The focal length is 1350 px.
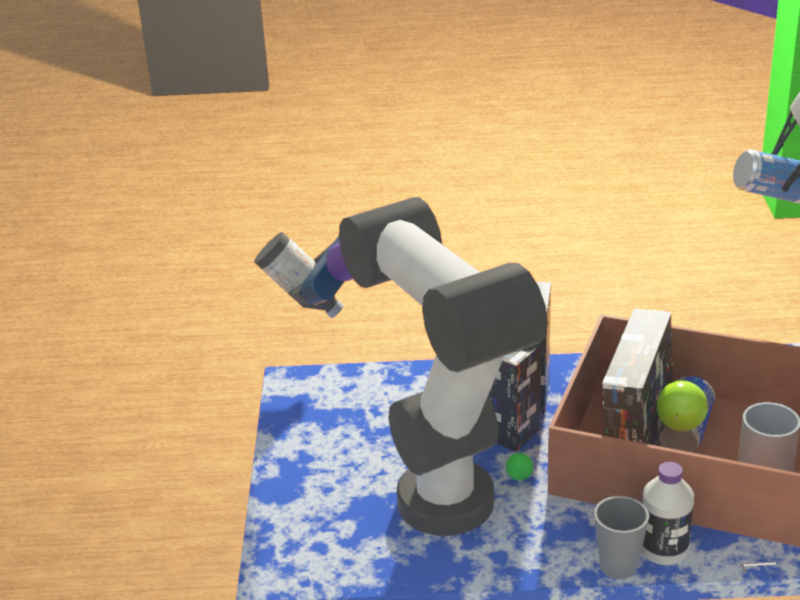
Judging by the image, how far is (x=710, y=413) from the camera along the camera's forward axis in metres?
2.059

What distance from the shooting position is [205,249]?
13.378 ft

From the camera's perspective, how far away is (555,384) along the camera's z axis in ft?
7.037

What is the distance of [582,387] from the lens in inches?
79.49

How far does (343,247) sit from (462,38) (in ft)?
11.887

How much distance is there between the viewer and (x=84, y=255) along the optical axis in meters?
4.080

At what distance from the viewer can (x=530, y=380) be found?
6.465ft

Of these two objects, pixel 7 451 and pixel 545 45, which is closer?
pixel 7 451

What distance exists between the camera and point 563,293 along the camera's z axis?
3778mm

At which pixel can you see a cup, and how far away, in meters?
(620, 535), 1.721 meters

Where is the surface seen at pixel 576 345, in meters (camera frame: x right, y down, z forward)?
(0.467, 0.120, 3.560)

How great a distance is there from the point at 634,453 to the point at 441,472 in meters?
0.264

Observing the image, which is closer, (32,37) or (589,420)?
(589,420)

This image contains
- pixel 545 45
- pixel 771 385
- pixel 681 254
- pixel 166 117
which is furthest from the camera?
pixel 545 45

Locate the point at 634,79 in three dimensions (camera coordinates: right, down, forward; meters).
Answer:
(0.871, -0.819, 4.997)

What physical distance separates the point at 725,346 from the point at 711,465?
11.66 inches

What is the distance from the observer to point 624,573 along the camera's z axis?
1768mm

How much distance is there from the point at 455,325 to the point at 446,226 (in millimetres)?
2575

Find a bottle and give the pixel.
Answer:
(668, 516)
